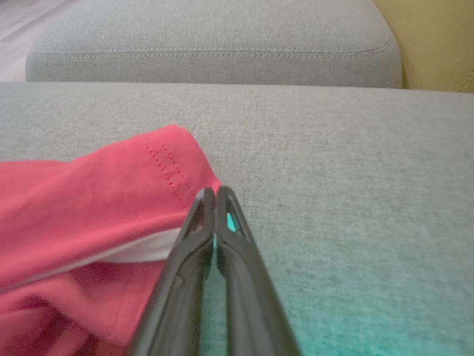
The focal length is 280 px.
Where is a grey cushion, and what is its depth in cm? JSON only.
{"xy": [253, 15], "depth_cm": 36.3}
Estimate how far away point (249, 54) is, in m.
0.345
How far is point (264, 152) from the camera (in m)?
0.143
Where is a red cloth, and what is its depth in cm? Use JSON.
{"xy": [13, 235], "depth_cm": 10.0}
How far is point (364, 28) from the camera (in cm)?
34.9
